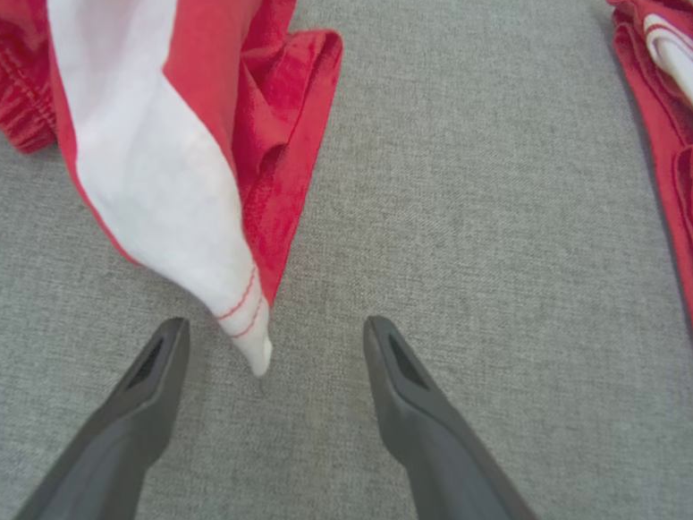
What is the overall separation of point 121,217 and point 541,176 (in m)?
0.136

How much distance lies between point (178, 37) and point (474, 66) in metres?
0.129

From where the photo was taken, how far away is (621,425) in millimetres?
129

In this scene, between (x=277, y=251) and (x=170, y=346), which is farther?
(x=277, y=251)

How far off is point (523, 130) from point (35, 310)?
0.569 ft

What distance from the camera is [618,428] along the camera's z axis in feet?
0.422

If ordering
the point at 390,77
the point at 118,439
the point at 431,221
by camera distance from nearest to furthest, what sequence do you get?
the point at 118,439 < the point at 431,221 < the point at 390,77

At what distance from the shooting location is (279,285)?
131 mm

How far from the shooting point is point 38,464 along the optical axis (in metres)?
0.103

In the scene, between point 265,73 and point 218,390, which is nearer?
point 218,390

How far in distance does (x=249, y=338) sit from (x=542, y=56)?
0.170m

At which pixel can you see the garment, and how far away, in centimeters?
(148, 140), 8.4 centimeters

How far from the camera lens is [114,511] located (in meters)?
0.062

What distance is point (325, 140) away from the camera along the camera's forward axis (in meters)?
0.155

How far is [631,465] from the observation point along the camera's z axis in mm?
125

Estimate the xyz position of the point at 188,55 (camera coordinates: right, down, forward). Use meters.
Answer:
(-0.032, -0.042, 0.088)

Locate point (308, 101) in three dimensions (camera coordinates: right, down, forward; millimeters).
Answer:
(-14, -56, 157)

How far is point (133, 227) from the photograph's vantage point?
3.47 inches
